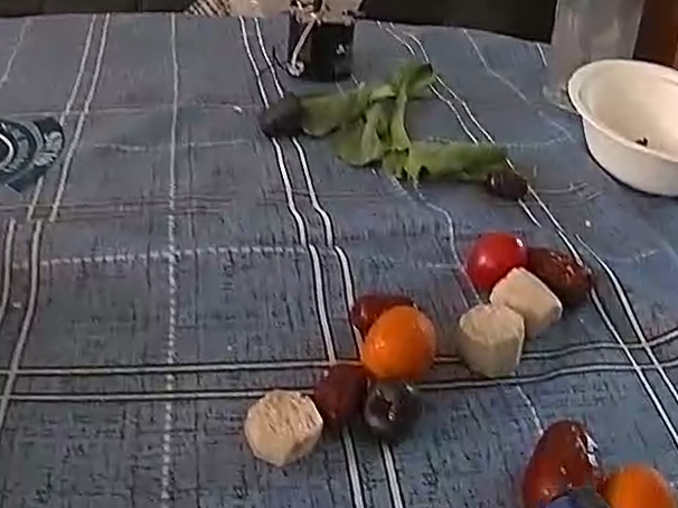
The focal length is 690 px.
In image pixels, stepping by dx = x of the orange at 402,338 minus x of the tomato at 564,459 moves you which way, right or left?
Left.
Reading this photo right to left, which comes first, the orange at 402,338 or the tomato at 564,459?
The tomato.
